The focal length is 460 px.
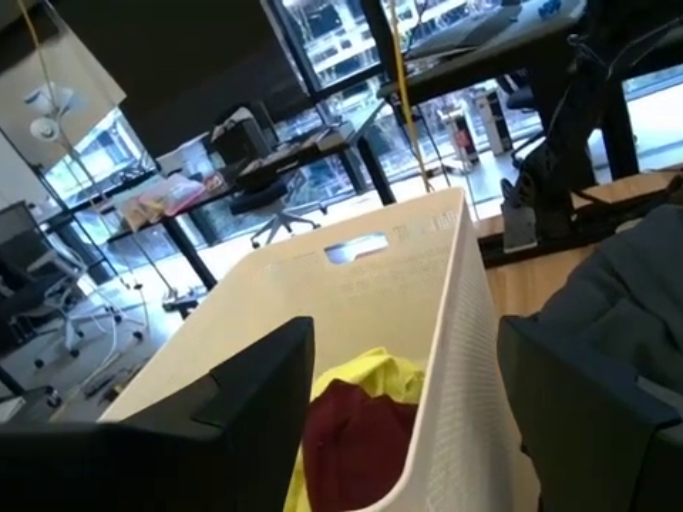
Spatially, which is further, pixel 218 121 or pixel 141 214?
pixel 218 121

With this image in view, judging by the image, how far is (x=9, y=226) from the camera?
12.073 feet

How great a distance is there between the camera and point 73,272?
3.74 meters

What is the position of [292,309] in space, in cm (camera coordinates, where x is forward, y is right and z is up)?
(62.8, -6.6, -7.2)

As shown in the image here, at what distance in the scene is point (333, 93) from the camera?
3.37 metres

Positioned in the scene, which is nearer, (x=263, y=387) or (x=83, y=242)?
(x=263, y=387)

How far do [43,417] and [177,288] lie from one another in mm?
1188

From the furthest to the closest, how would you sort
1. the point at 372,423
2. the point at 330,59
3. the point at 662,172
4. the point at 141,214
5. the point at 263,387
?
the point at 330,59 > the point at 141,214 > the point at 662,172 > the point at 372,423 > the point at 263,387

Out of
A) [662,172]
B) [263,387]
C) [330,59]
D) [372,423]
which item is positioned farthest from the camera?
[330,59]

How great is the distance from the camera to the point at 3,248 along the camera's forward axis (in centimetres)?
360.4

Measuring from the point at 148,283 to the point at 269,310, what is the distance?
360.7 cm

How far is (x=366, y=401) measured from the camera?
0.41 metres

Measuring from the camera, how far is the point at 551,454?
7.9 centimetres

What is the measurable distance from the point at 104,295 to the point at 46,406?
4.020ft

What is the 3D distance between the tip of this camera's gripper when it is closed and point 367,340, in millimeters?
512

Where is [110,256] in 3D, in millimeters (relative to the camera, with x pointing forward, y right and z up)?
(3896, -1915, -7)

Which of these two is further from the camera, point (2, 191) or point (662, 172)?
point (2, 191)

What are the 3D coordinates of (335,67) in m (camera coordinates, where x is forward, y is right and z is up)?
(3.326, -0.043, 1.358)

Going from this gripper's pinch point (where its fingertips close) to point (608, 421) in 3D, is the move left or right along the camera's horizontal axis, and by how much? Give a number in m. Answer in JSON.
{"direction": "right", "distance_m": 0.022}

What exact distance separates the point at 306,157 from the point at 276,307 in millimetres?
1664

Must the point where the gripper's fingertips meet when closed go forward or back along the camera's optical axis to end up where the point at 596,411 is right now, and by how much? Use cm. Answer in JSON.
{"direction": "back", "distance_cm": 4.3}

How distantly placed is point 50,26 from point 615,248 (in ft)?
14.32

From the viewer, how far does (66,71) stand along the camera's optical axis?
3.68 m

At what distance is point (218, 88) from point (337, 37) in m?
0.97

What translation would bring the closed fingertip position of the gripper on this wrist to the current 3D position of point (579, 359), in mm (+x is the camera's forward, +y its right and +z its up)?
(-32, 26, 2)

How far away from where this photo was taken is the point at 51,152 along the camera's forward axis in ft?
12.94

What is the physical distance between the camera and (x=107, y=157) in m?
3.92
